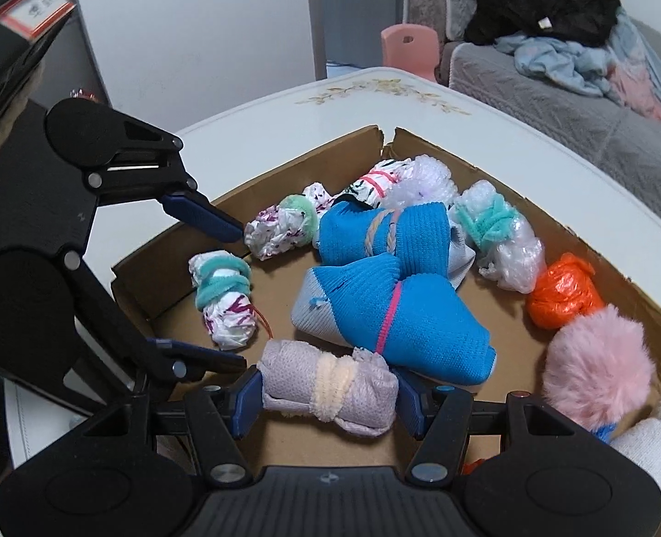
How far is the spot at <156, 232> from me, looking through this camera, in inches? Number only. 9.3
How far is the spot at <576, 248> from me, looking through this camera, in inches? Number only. 6.3
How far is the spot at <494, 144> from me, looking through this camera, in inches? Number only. 11.7
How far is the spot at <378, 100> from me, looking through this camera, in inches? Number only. 14.5
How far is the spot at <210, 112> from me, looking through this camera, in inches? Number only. 41.4
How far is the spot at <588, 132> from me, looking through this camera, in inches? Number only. 24.6
